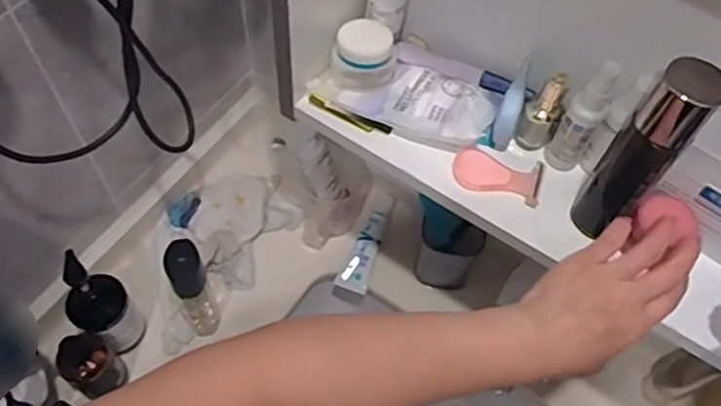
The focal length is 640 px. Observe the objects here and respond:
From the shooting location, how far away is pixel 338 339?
1.228 ft

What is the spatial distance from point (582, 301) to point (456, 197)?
0.484 feet

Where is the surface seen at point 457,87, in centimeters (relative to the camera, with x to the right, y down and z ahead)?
(8.7, -10.4, 58.0)

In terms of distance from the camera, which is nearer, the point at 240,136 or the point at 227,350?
the point at 227,350

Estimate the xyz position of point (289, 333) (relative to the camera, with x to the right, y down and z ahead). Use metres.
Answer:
(-0.041, 0.076, 0.374)

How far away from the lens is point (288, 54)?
53.0 centimetres

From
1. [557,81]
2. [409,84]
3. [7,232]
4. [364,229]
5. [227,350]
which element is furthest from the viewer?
[364,229]

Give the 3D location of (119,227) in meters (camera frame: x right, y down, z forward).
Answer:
(-0.301, 0.031, 0.802)

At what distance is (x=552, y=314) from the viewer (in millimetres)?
438

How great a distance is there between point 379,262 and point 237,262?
0.598 feet

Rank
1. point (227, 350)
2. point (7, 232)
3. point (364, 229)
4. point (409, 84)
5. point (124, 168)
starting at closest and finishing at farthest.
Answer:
point (227, 350) < point (409, 84) < point (7, 232) < point (124, 168) < point (364, 229)

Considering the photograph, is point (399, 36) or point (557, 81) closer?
point (557, 81)

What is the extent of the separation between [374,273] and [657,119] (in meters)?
0.466

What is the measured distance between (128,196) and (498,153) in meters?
0.469

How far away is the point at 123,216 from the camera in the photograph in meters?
0.801

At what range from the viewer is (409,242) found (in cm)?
85.7

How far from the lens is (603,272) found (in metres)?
0.449

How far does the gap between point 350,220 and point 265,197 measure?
11.7cm

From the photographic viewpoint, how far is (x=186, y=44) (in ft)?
2.464

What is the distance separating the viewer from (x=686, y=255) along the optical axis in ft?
1.515

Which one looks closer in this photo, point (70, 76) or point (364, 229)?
point (70, 76)

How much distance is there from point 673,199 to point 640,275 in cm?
9.0

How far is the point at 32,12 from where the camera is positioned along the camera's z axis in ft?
1.763
